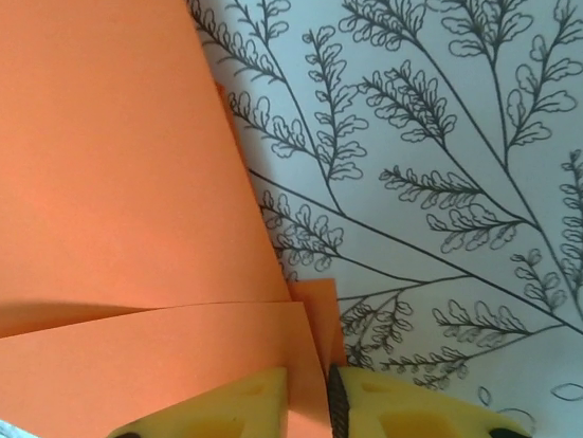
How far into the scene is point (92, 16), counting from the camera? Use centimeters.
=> Approx. 7.2 cm
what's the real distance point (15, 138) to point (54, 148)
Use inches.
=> Approx. 0.3 in
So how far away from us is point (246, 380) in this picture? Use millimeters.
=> Approx. 81 mm
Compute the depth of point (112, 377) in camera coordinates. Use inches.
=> Approx. 3.8 in
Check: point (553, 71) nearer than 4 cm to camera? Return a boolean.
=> False
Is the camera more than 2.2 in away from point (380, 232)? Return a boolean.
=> True
